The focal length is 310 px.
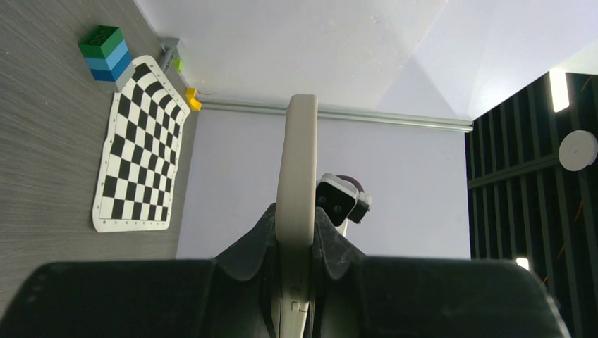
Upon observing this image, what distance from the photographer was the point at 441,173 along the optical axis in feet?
3.375

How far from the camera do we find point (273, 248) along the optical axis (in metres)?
0.088

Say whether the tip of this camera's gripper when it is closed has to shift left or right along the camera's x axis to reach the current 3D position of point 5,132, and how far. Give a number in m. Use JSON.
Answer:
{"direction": "left", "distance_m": 0.316}

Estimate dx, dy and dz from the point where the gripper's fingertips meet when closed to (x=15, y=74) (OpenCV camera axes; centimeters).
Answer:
(-31.1, -12.4, 18.5)

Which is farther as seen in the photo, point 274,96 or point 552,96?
point 552,96

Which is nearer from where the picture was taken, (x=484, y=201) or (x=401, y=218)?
(x=401, y=218)

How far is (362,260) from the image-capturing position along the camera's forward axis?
0.035 meters

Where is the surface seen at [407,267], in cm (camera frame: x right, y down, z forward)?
(1.2, 1.1, 3.4)

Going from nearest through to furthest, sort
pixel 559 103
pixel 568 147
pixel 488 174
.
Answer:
pixel 568 147
pixel 559 103
pixel 488 174

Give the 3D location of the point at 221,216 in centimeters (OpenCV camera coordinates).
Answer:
(-24.4, 14.6, 95.3)

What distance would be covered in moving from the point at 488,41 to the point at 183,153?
2.692 feet

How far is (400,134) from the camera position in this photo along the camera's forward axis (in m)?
1.047

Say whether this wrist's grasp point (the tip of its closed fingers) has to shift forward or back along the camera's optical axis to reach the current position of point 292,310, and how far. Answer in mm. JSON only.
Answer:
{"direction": "back", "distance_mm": 35}

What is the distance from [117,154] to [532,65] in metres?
0.941

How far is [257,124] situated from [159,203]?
1.374 feet

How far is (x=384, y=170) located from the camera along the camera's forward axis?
3.341 ft

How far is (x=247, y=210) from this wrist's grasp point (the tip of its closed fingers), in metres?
0.836

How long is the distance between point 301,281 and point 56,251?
46.0cm

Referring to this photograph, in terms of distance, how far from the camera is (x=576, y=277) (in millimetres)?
1750

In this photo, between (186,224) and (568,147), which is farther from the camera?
(568,147)

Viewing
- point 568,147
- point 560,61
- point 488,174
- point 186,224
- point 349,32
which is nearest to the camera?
point 349,32

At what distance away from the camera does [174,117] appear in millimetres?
795

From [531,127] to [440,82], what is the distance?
1.945m

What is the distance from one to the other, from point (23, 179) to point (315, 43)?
0.585 metres

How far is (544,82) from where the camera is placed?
2.147m

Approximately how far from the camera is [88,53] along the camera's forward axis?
43.4cm

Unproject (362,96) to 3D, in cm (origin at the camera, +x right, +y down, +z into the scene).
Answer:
(19.7, -22.5, 93.8)
